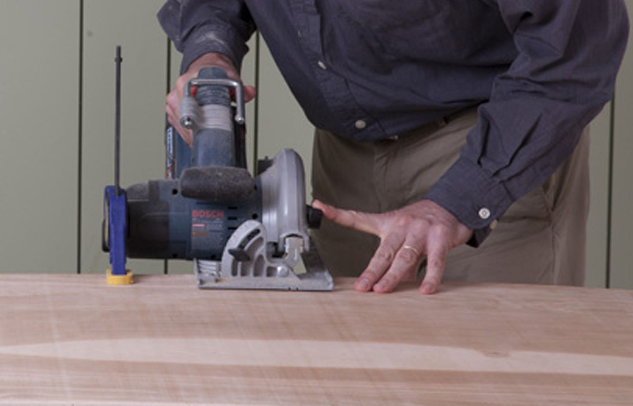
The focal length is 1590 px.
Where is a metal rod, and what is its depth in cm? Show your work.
Position in the image: (117, 123)
Edge pixels: (117, 194), (118, 45)
Apparent size = √((118 - 117)² + (194 - 45)²) = 149 px
True size ≈ 18.3 cm
Distance = focal length · true size / apparent size = 1590 · 18.3 / 149 = 195.3 cm
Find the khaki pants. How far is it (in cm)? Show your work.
Position in the image: (414, 171)
Edge pixels: (312, 175), (585, 234)
Apparent size = √((585 - 312)² + (234 - 175)²) = 279 px
True size ≈ 42.2 cm
Distance = focal length · true size / apparent size = 1590 · 42.2 / 279 = 240.5 cm
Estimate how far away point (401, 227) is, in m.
2.054
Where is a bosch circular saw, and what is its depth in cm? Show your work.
Position in the image: (219, 204)
Edge pixels: (116, 153), (327, 290)
Apparent size = √((327 - 116)² + (290 - 153)²) = 252 px
True size ≈ 32.1 cm
Distance = focal length · true size / apparent size = 1590 · 32.1 / 252 = 202.5 cm
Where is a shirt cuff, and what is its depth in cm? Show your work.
Position in the image: (471, 198)
Edge pixels: (446, 171), (495, 223)
Apparent size = √((495 - 446)² + (223 - 171)²) = 71 px
True size ≈ 9.5 cm
Distance = focal length · true size / apparent size = 1590 · 9.5 / 71 = 212.7 cm
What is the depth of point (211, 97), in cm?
216.8
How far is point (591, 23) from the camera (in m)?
2.076
